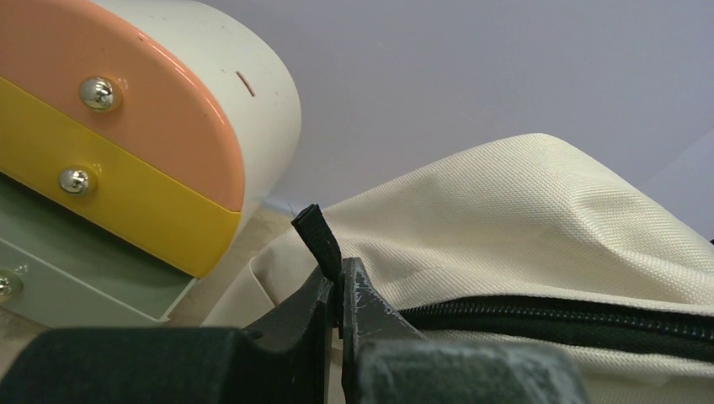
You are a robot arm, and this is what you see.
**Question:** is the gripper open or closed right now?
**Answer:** The gripper is closed, with its tips pinched together.

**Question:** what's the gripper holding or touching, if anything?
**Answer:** a black fabric pull tab

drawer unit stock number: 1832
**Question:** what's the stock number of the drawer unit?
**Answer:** The drawer unit's stock number is 1832.

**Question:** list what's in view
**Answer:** There's a cream fabric bag with a black zipper, a small rounded drawer unit with orange, yellow and green fronts and silver knobs, and the dark gripper fingers.

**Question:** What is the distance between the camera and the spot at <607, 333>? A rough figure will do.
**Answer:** Maybe 13 cm.

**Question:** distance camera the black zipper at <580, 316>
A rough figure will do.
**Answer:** Close to 13 cm.

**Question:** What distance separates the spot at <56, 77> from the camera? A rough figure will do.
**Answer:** It's 24 cm away.

